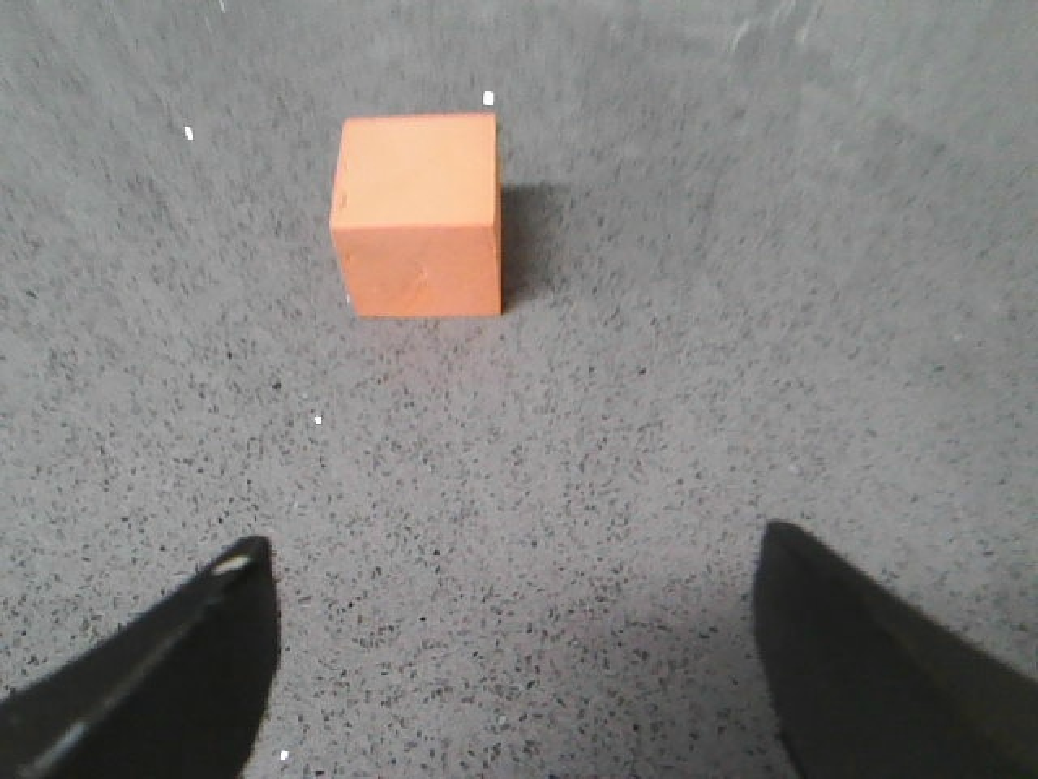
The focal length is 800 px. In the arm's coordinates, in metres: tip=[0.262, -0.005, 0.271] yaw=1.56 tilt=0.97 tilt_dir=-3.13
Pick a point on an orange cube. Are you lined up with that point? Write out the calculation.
Orange cube: at (416, 195)
Going straight down, the gripper lands at: (554, 773)
Offset right in the image ~ -0.044 m
Offset up in the image ~ 0.186 m
Image right, in the arm's axes = (cos(yaw), sin(yaw)) = (cos(1.56), sin(1.56)) = (0.011, 1.000)
Image up, in the arm's axes = (-sin(yaw), cos(yaw)) = (-1.000, 0.011)
Move = offset right * image right + offset up * image up = -0.044 * (0.011, 1.000) + 0.186 * (-1.000, 0.011) = (-0.186, -0.042) m
New position = tip + move = (0.262, -0.005) + (-0.186, -0.042) = (0.076, -0.047) m
Length of the move = sqrt((-0.186)**2 + (-0.042)**2) = 0.191 m
Lined up (within 0.02 m)? 0.191 >= 0.02, so no
